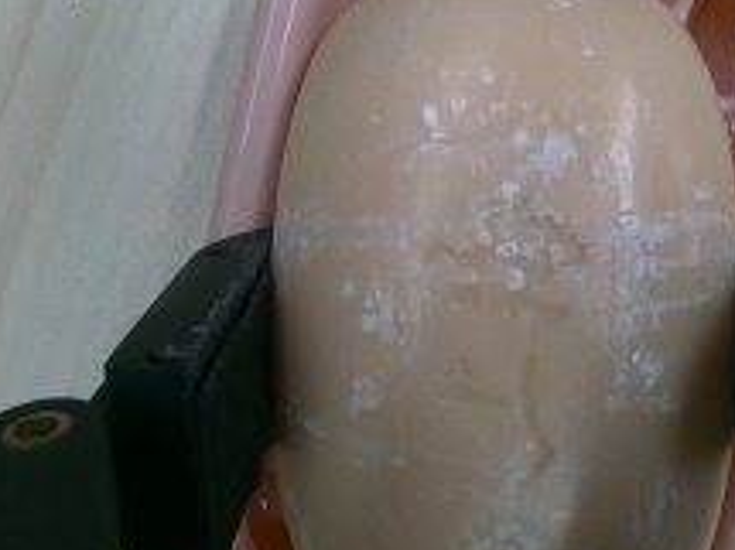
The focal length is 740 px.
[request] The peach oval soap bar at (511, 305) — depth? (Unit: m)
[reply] The peach oval soap bar at (511, 305) appears at a camera distance of 0.074 meters.
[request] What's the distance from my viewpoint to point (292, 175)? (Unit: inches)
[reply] Point (292, 175) sits 3.3 inches from the camera.
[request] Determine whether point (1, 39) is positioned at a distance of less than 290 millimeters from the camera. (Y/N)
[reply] Y
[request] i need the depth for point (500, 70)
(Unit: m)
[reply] The distance between the lens and point (500, 70) is 0.074 meters.
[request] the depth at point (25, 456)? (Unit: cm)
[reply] In this image, the depth of point (25, 456) is roughly 6.6 centimeters.
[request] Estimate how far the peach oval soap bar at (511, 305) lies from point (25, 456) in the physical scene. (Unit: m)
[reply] The 3D distance between point (25, 456) and the peach oval soap bar at (511, 305) comes to 0.045 meters.
